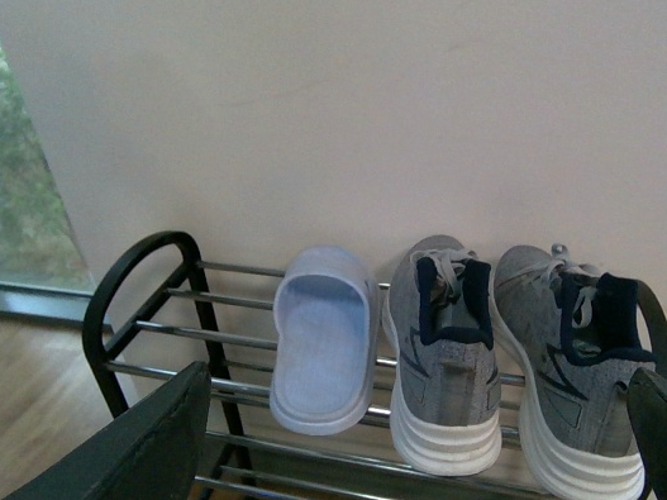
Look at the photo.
The arm's lateral step to align the jaws with the grey sneaker near (x=438, y=337) is 0.032 m to the right.
Relative to where the gripper currently aims, the white sole near (x=436, y=450) lies 0.030 m to the right and 0.205 m down.
From where the picture was taken, the white sole near (x=436, y=450) is about 0.337 m away.
